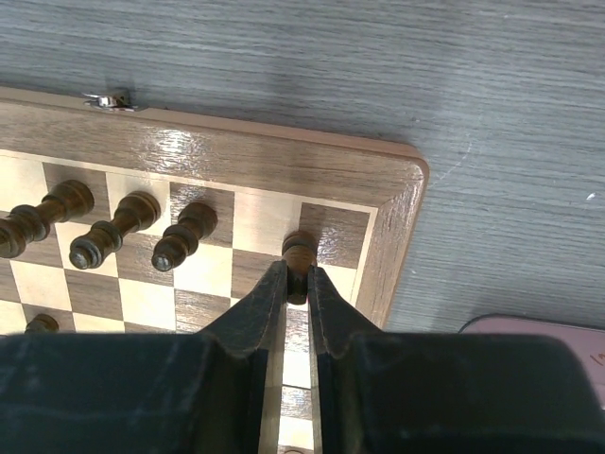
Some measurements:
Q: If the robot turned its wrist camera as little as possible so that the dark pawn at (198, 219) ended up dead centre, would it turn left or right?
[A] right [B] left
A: [B] left
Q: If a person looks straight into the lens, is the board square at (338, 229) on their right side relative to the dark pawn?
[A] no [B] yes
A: [A] no
